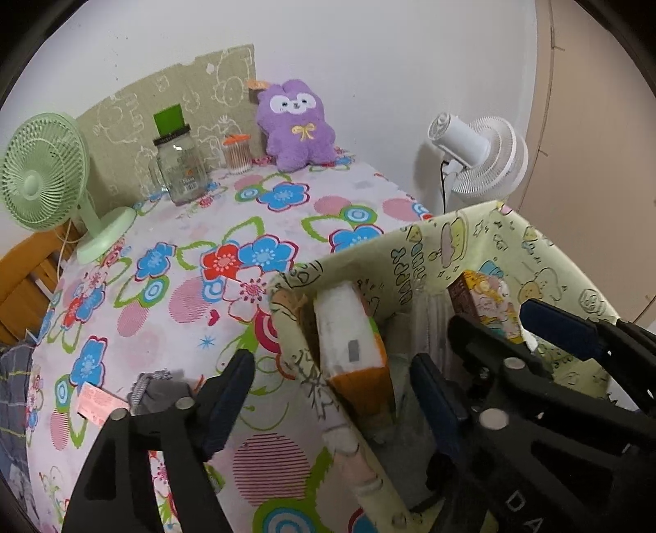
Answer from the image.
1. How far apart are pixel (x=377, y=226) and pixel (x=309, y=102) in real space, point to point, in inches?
12.3 in
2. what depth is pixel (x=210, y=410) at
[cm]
6.9 cm
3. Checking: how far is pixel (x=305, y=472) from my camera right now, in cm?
13.7 cm
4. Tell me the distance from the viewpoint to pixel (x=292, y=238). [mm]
299 mm
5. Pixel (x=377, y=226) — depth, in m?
0.307 m
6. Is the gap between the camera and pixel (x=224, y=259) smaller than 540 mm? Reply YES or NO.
YES
